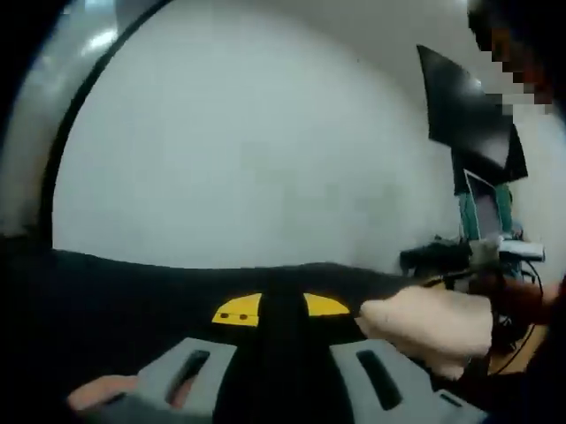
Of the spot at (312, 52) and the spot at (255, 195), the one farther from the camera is the spot at (312, 52).
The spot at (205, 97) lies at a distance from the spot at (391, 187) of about 117.3 centimeters.
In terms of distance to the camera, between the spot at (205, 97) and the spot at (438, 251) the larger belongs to the spot at (438, 251).
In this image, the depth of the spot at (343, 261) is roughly 87.8 centimeters.
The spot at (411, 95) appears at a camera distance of 117.7 centimeters.
